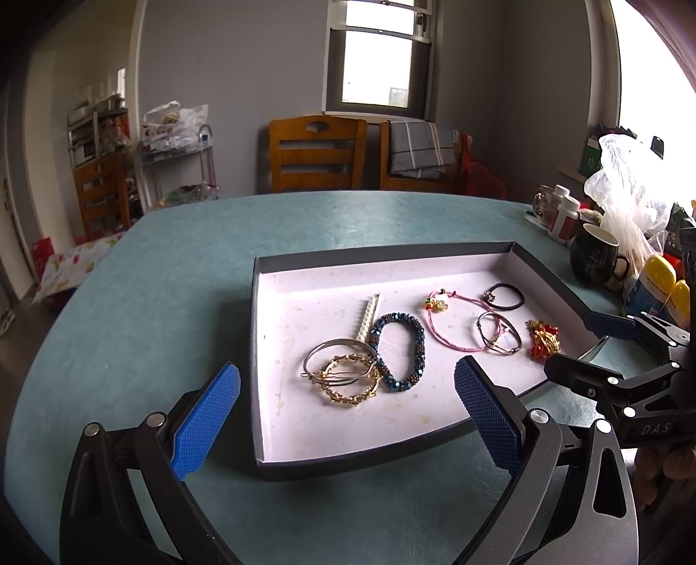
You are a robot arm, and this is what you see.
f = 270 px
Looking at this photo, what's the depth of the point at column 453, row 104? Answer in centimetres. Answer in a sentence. The point at column 453, row 104 appears at a camera distance of 102.5 cm.
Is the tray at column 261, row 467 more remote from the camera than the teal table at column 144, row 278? no
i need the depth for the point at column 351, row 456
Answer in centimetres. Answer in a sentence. The point at column 351, row 456 is at a depth of 9.8 cm.
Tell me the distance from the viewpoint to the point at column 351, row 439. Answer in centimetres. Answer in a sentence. The distance from the camera to the point at column 351, row 439 is 13.9 cm.
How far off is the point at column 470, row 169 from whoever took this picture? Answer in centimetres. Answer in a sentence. The camera is separated from the point at column 470, row 169 by 102.4 cm.
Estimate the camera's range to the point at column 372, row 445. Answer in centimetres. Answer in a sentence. Along the camera's viewing axis, the point at column 372, row 445 is 13.6 cm out.
